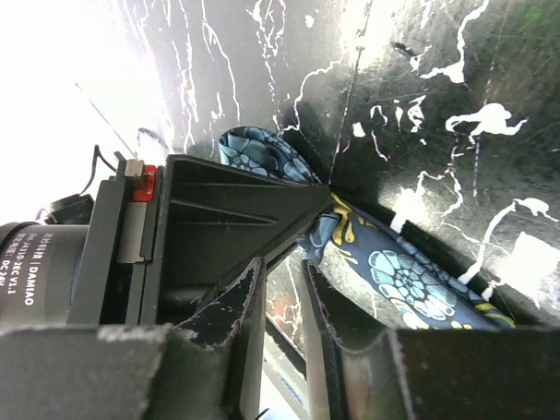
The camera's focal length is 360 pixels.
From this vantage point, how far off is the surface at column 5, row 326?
approx. 12.9 cm

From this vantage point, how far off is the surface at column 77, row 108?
approx. 73.2 cm

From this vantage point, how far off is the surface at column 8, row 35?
approx. 59.0 cm

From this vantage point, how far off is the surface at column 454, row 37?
approx. 10.6 cm

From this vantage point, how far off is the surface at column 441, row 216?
approx. 13.9 cm

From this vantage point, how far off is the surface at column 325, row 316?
approx. 8.5 cm

